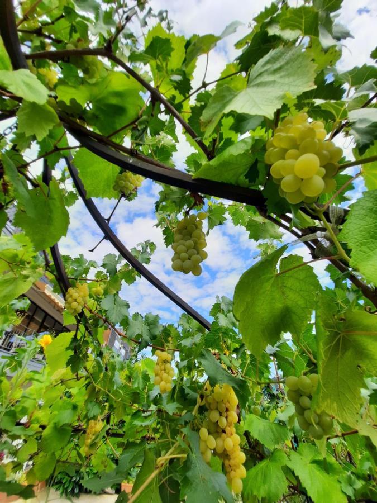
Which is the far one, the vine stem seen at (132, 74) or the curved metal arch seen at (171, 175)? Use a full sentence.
When the vine stem seen at (132, 74) and the curved metal arch seen at (171, 175) are compared by camera distance, the farther is the vine stem.
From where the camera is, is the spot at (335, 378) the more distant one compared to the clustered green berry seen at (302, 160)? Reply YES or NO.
YES.
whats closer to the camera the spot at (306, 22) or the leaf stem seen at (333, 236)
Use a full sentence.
Measured from the camera, the closer of the spot at (306, 22) and the leaf stem seen at (333, 236) is the leaf stem seen at (333, 236).
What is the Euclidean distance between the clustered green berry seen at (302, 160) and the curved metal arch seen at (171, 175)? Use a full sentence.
A straight line from the clustered green berry seen at (302, 160) to the curved metal arch seen at (171, 175) would be 18.3 cm long.
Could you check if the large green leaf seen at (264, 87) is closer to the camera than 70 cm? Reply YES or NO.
YES.
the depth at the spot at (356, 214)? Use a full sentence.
The spot at (356, 214) lies at roughly 38.1 cm from the camera.
